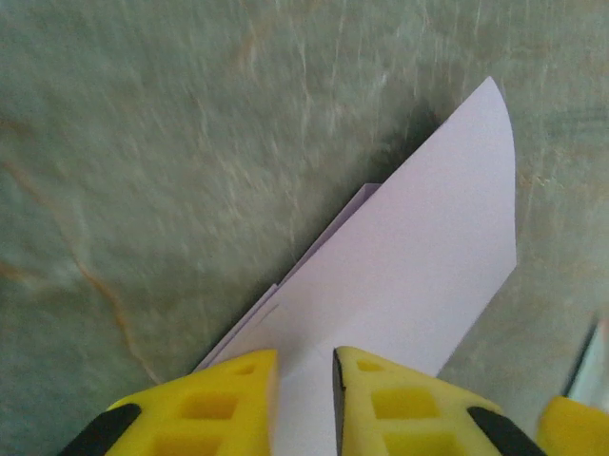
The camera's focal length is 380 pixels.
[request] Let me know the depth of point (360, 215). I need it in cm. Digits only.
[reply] 10.5
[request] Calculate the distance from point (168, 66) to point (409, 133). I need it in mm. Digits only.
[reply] 79
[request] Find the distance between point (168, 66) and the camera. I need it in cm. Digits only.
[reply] 6.8
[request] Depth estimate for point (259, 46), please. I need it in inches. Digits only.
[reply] 3.1
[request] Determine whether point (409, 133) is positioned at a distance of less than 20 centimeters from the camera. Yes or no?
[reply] Yes.
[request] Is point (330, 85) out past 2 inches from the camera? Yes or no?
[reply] Yes.
